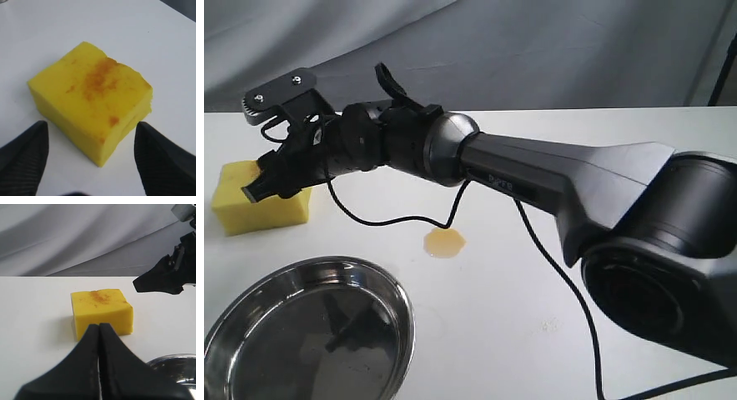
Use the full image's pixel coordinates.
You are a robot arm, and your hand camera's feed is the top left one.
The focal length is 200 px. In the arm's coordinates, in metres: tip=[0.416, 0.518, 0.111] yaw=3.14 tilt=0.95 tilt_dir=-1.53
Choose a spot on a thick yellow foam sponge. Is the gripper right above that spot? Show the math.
Thick yellow foam sponge: at (90, 93)
Going straight down, the gripper lands at: (95, 184)
Error right in the image: about -0.003 m
Error up in the image: about 0.082 m
Image right, in the arm's axes = (cos(yaw), sin(yaw)) = (cos(3.14), sin(3.14)) = (-1.000, 0.002)
Image up, in the arm's axes = (-sin(yaw), cos(yaw)) = (-0.002, -1.000)
Move = error right * image right + error up * image up = -0.003 * (-1.000, 0.002) + 0.082 * (-0.002, -1.000) = (0.003, -0.082) m
New position = tip + move = (0.416, 0.518) + (0.003, -0.082) = (0.419, 0.436) m
Length of the move = sqrt(0.003^2 + (-0.082)^2) = 0.082 m
Lined up (within 0.02 m)? 0.082 >= 0.02, so no
